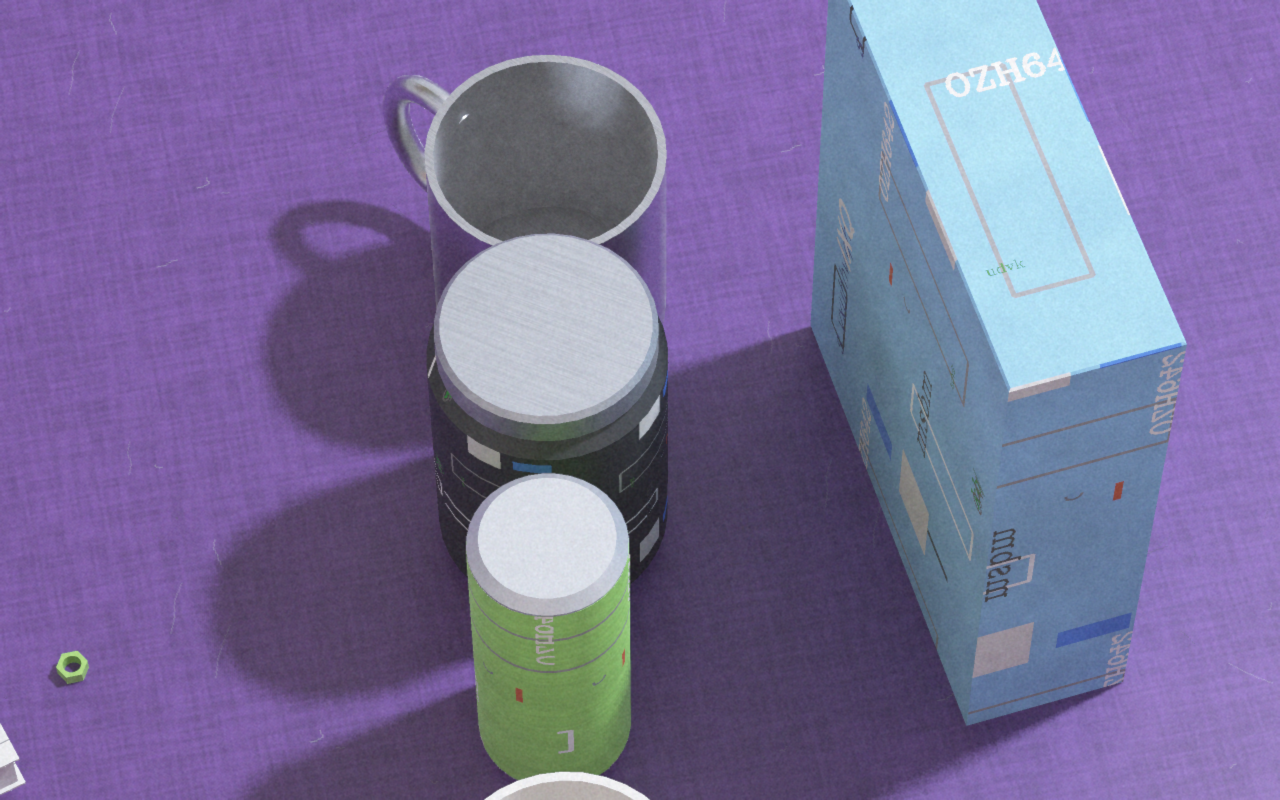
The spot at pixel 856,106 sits 150 cm from the camera.
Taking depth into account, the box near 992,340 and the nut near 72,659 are 38 cm apart.
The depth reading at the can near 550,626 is 147 cm.
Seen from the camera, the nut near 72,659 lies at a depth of 160 cm.
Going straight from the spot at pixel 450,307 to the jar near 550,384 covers 5 cm.
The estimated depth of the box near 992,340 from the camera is 140 cm.
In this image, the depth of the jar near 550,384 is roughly 151 cm.
